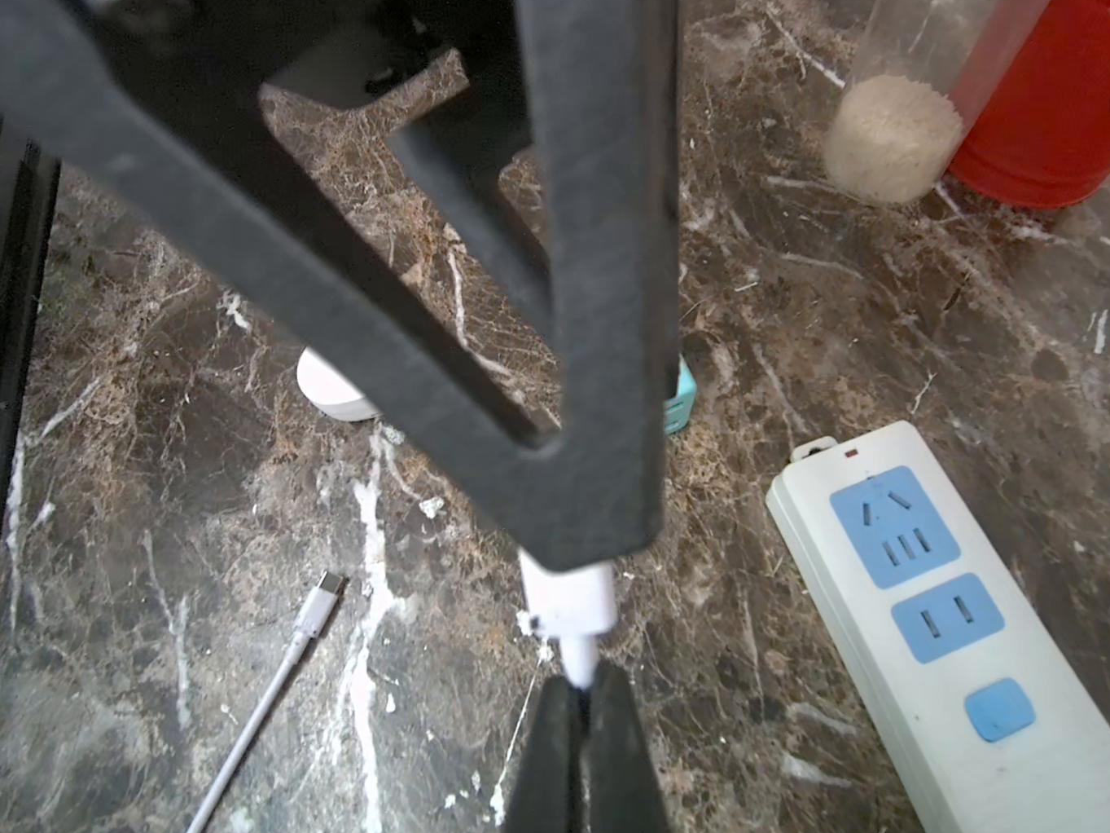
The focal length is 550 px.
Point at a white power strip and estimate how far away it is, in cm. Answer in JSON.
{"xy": [1028, 791], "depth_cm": 16.2}
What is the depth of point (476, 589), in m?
0.226
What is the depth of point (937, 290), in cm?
27.7
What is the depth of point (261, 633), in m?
0.223
